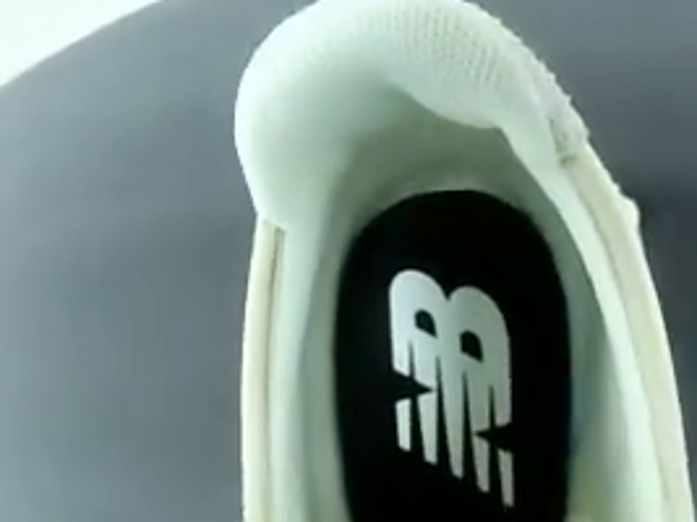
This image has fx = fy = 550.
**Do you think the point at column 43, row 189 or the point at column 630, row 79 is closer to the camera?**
the point at column 630, row 79

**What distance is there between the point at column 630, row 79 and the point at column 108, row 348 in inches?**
9in

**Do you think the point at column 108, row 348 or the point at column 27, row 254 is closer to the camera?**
the point at column 108, row 348

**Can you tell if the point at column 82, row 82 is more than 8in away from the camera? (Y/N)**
Y

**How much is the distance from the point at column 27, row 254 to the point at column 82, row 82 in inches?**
4in

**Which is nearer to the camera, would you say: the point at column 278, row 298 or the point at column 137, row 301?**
the point at column 278, row 298

